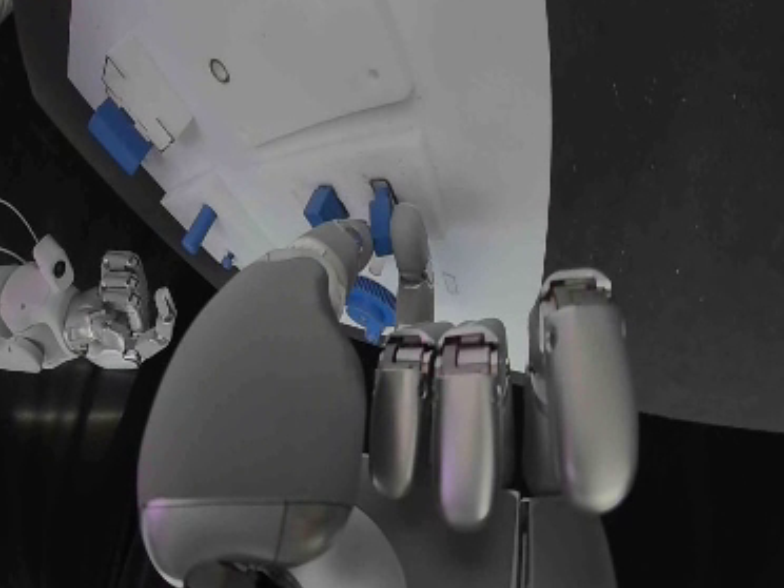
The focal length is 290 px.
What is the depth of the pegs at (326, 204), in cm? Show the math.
True size: about 2.1 cm
Edges: (304, 216), (340, 198)
Apparent size = sqrt((340 - 304)^2 + (216 - 198)^2) = 40 px
Depth = focal length * true size / apparent size = 290 * 2.1 / 40 = 15.2 cm
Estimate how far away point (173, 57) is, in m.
0.12
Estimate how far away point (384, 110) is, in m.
0.11
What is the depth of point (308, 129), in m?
0.13
